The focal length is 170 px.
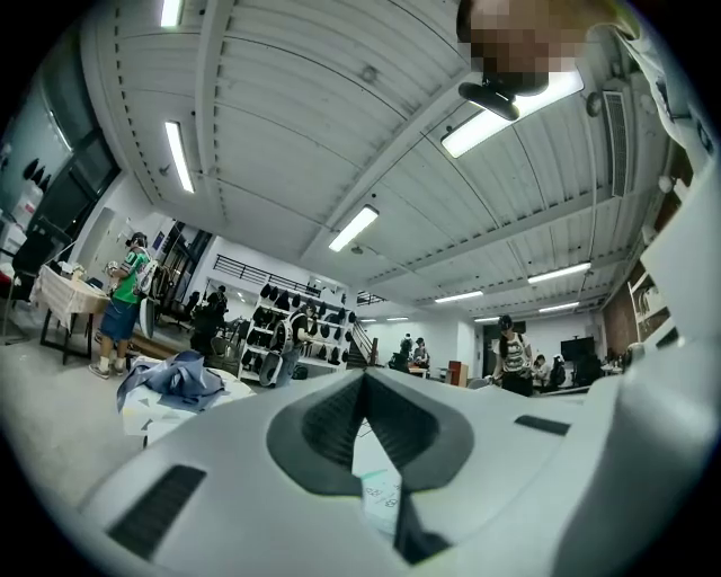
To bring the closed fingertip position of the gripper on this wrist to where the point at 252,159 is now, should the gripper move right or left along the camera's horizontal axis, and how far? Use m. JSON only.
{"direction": "left", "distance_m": 1.344}

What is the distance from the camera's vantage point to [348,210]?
2.325 m

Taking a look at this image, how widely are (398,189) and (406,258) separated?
5.308ft

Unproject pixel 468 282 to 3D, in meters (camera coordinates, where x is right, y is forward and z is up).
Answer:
(2.523, 3.650, 0.117)

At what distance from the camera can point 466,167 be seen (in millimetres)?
1378

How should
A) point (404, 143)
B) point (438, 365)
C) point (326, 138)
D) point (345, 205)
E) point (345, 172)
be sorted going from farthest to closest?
point (438, 365) > point (345, 205) > point (345, 172) > point (326, 138) > point (404, 143)

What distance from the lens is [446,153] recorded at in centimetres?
130.8

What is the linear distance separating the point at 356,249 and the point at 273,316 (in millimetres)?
1821

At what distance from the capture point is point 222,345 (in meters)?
2.216

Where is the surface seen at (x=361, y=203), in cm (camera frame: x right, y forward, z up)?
(-0.6, 216.7, 113.8)

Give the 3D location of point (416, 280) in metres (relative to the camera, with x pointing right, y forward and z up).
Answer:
(1.323, 4.001, 0.174)

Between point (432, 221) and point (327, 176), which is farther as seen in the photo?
point (432, 221)

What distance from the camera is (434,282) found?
396.0 cm

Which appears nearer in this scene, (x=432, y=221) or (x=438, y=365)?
(x=432, y=221)

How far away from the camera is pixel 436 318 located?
5.056 metres

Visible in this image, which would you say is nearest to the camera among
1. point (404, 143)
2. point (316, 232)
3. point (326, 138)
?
point (404, 143)

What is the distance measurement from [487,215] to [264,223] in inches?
143.07

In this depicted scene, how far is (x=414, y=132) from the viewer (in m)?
1.104

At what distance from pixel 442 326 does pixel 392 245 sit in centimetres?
333.5

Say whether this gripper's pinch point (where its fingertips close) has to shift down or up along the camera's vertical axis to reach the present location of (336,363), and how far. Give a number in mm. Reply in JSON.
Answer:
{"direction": "down", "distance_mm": 1488}

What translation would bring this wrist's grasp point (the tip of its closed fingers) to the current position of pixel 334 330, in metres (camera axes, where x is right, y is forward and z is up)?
(-0.578, 3.332, -0.852)

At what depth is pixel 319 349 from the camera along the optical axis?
10.419ft

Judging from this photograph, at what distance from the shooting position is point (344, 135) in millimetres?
1329

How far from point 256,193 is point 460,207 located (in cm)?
288.4

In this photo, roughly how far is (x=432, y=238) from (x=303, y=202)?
80.87 inches

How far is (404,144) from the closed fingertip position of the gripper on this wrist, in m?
1.770
